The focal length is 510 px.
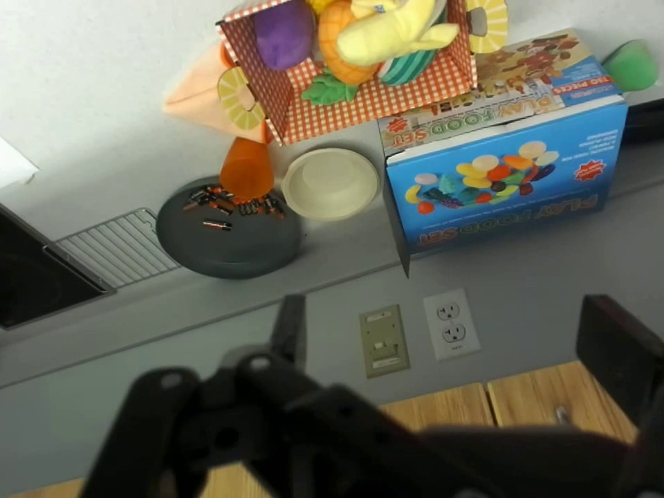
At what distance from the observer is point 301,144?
0.807 meters

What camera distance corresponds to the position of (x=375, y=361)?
0.797 meters

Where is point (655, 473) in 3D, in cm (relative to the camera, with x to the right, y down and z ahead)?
(4.8, 3.3, 7.4)

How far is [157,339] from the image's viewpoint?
1.020 meters

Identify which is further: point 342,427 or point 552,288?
point 552,288

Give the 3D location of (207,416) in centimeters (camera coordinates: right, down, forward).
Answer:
(-2.7, 3.6, 11.1)

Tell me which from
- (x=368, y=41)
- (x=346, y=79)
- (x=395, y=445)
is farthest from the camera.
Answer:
(x=346, y=79)

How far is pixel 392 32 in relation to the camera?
0.529 metres

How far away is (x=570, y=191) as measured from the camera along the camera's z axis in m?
0.692

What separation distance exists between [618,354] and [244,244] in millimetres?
850

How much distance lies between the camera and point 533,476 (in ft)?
0.276

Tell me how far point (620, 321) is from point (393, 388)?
0.653 meters

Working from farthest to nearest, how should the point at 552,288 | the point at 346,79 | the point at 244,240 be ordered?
the point at 244,240 > the point at 552,288 > the point at 346,79

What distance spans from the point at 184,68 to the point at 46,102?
0.209 meters

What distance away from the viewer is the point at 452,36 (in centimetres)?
55.0

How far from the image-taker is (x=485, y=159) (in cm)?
63.2

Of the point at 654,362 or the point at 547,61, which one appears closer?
the point at 654,362

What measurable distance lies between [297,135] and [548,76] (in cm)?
33.2

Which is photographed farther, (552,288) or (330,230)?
(330,230)

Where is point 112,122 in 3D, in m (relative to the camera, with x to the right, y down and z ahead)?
(-0.325, -0.187, 0.759)

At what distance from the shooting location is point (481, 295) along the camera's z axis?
2.593 ft

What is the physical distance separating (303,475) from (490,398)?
0.271 meters

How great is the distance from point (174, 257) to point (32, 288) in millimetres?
329
